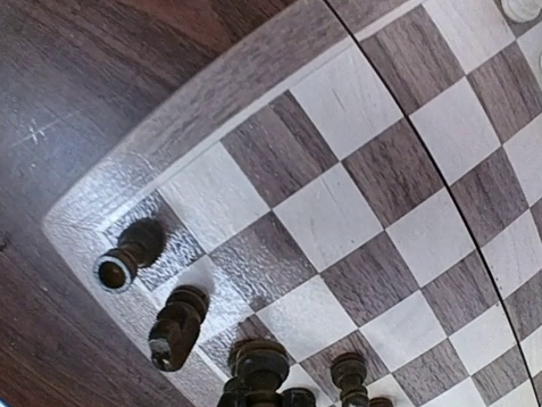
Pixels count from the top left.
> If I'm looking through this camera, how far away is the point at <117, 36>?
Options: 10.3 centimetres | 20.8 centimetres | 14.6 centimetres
14.6 centimetres
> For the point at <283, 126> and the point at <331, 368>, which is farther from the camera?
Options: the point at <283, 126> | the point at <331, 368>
the point at <331, 368>
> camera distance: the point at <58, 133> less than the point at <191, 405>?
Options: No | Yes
Yes
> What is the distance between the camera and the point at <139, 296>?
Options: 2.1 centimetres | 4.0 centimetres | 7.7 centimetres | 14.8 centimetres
14.8 centimetres
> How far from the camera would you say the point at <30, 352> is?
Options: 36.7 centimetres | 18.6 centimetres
18.6 centimetres
